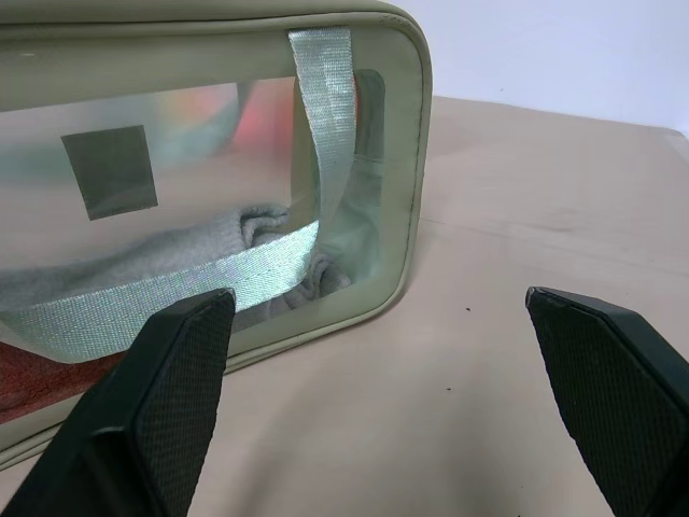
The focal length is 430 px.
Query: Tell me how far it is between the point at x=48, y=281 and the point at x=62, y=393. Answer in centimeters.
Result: ~5.0 cm.
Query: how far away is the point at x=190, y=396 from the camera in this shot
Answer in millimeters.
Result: ~72 mm.
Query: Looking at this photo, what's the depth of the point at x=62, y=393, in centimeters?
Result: ~16.6 cm.
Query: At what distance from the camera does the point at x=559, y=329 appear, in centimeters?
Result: ~8.8 cm.
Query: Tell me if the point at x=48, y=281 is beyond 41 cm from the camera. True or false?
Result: False.
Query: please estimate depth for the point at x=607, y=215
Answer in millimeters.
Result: ~347 mm.
